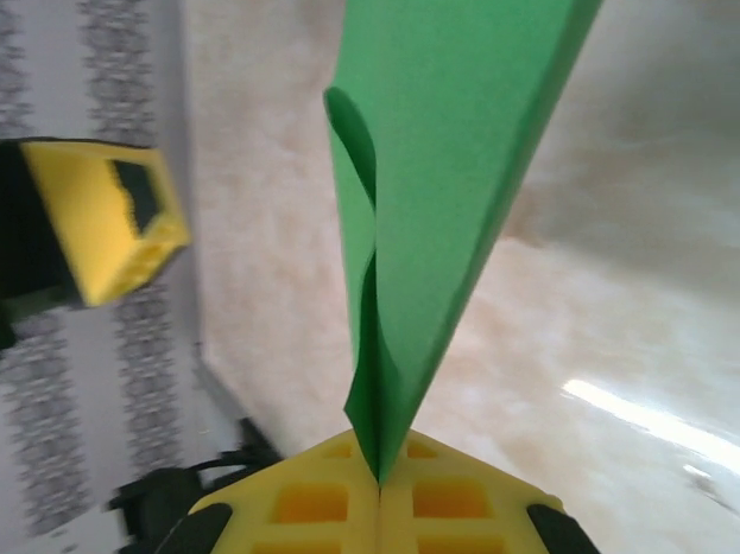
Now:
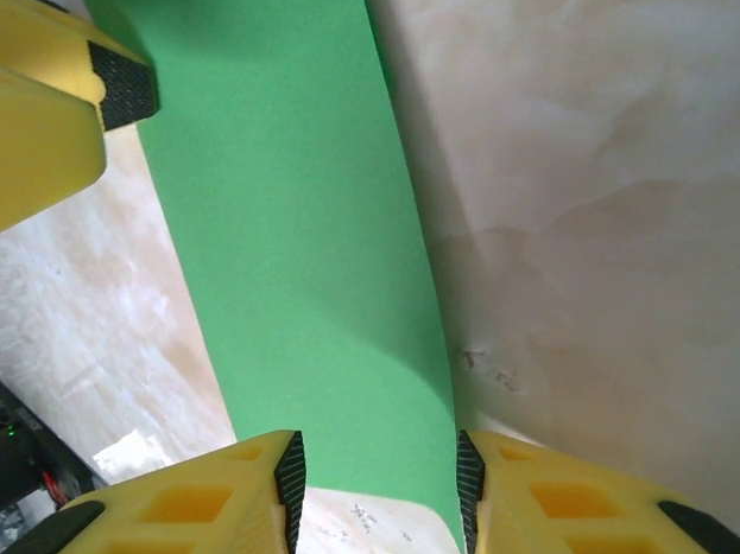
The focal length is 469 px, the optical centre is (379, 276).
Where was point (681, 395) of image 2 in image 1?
out of view
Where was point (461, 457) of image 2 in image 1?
on the gripper
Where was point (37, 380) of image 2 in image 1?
[305, 430]
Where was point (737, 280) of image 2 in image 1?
out of view
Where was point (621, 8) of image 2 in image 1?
out of view
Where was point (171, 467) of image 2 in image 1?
on the gripper
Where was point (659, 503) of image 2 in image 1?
on the gripper
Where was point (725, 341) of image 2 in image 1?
out of view
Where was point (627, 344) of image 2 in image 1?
out of view
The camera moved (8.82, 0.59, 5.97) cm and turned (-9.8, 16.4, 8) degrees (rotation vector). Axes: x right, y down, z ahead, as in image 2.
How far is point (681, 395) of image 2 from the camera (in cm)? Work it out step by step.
Same point in image 1: out of view, so can't triangulate
Depth ~ 7.7 cm
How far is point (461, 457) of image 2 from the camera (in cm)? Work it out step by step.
Same point in image 1: it moves with the camera, so can't triangulate
Depth ~ 9.1 cm
